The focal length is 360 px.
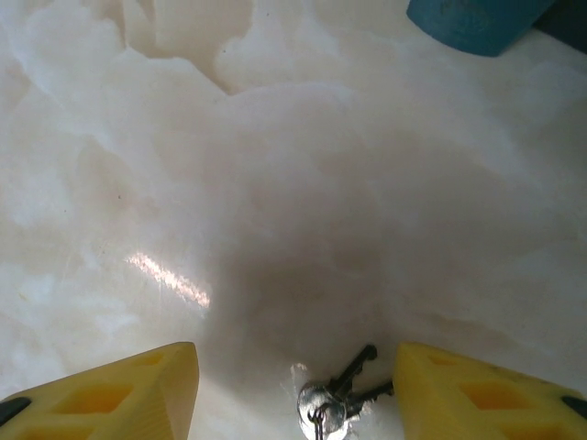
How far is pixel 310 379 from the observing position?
10.3 cm

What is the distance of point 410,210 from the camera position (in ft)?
0.304

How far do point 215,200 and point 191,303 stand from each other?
3.2cm

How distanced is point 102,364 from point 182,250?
0.048 metres

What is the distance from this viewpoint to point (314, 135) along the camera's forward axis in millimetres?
95

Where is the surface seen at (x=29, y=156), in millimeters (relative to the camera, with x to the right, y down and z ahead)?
(-82, -21, 111)

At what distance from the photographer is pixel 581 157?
84 mm

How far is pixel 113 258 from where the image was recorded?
0.361ft

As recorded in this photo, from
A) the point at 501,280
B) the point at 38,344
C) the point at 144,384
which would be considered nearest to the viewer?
the point at 144,384

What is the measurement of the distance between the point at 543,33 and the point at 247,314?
0.103 m

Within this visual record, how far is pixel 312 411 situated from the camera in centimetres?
10.4

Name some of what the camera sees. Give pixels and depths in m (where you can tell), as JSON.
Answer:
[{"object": "key", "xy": [356, 368], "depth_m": 0.100}, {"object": "tabletop", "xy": [183, 137], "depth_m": 0.102}, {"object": "small silvery ring", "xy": [316, 403]}]

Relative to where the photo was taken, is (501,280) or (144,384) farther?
(501,280)

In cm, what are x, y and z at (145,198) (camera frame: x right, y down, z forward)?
(-4.4, -0.8, 10.6)

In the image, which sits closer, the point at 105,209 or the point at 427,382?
the point at 427,382

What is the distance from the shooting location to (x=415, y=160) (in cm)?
9.1

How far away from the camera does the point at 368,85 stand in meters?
0.091

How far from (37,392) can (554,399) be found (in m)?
0.094
